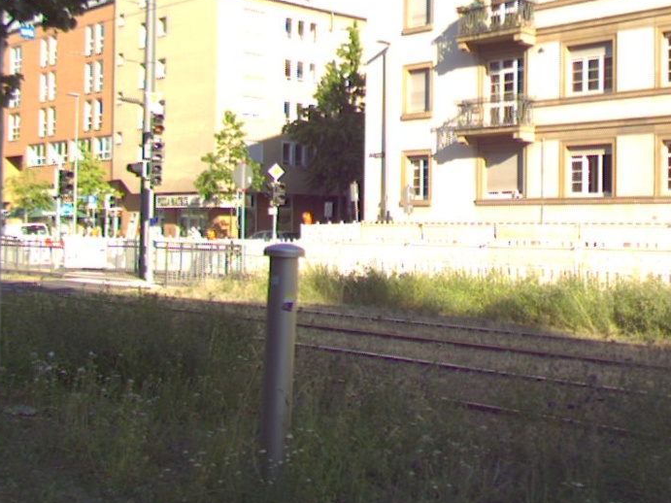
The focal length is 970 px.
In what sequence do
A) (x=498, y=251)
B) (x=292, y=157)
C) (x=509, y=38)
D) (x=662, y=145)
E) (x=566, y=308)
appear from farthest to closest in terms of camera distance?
(x=292, y=157) > (x=509, y=38) > (x=662, y=145) > (x=498, y=251) > (x=566, y=308)

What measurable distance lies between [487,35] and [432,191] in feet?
19.2

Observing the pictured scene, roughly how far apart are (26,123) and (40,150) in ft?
10.7

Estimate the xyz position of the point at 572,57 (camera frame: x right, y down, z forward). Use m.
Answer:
(7.61, -6.06, 30.22)

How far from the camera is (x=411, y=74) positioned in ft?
118

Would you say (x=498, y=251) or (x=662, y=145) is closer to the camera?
(x=498, y=251)

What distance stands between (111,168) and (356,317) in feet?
187

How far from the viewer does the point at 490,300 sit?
16.5 metres

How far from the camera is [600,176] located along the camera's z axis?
2954 centimetres

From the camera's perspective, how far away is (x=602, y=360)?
1126 centimetres

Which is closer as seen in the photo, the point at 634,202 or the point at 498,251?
the point at 498,251

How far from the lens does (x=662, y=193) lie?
27.6m

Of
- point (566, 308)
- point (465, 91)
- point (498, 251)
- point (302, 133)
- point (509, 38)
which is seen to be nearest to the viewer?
point (566, 308)

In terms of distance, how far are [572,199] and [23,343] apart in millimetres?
23859

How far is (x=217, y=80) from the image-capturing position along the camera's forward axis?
6125cm

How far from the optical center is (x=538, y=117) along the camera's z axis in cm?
3114

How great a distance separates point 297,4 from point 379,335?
2117 inches

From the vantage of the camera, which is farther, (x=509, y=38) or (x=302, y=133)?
(x=302, y=133)

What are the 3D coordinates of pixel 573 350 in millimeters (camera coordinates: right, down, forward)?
(3053, 1243, 12225)

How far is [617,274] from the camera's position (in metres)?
15.8

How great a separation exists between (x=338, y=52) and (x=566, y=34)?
33.7m

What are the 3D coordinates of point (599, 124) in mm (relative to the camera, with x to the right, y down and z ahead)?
(8209, -3802, 29194)

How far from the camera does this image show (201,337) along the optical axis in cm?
854
